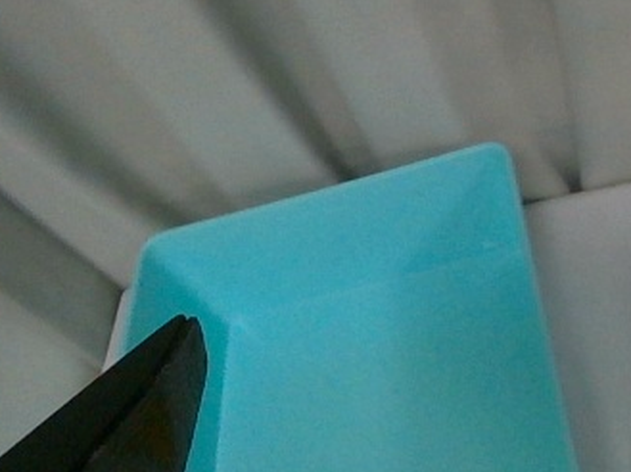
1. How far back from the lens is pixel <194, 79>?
Approximately 41.4 cm.
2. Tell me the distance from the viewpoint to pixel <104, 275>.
Its depth is about 60.8 cm.
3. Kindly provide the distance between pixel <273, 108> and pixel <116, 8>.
About 9.8 cm.
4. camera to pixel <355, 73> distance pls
Looks like 41.4 cm.
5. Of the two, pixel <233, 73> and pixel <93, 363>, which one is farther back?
Pixel <93, 363> is further away.
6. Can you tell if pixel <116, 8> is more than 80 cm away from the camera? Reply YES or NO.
NO
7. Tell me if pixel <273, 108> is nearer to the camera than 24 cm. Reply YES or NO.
NO
